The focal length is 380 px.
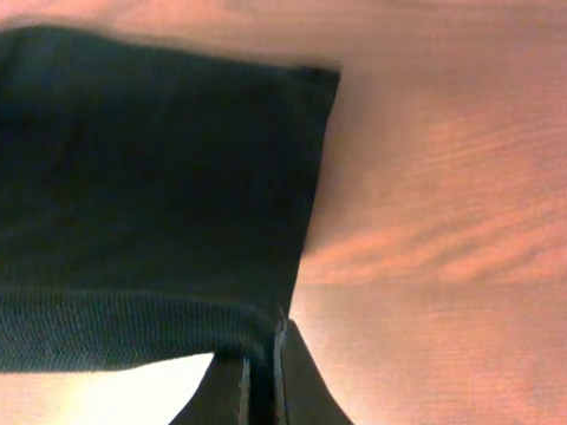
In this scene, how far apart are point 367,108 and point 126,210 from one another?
22.5 cm

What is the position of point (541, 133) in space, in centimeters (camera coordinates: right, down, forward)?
(20.7, -6.3, 31.6)

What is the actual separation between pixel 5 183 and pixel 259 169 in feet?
0.725

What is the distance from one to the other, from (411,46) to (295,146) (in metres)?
0.130

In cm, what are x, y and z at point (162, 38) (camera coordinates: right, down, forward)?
(-11.4, -16.3, 35.1)

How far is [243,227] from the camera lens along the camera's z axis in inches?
12.79

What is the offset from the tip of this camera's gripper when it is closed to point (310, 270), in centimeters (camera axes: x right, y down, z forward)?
(2.7, 1.5, 23.3)

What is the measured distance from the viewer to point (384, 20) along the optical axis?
333mm

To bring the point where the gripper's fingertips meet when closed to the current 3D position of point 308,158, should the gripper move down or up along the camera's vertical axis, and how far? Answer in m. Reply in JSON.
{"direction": "up", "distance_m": 0.080}

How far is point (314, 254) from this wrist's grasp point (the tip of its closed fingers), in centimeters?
23.6

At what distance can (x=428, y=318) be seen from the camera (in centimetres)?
31.8

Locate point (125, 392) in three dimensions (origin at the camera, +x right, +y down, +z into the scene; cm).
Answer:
(-14.3, 16.3, 33.8)

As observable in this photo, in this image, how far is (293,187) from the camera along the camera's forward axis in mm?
326

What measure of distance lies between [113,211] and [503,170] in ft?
1.071

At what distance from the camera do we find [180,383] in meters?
0.333

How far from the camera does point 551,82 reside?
1.041 feet

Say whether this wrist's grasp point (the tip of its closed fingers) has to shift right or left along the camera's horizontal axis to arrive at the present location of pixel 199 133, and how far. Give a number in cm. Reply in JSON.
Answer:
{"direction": "left", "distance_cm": 6.9}

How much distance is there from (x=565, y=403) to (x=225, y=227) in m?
0.300

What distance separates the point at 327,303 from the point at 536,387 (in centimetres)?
17.2

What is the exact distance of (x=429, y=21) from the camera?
1.079ft

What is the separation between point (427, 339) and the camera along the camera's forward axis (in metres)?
0.317

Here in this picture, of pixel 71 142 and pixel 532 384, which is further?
pixel 71 142

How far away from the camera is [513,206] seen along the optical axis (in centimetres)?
31.6
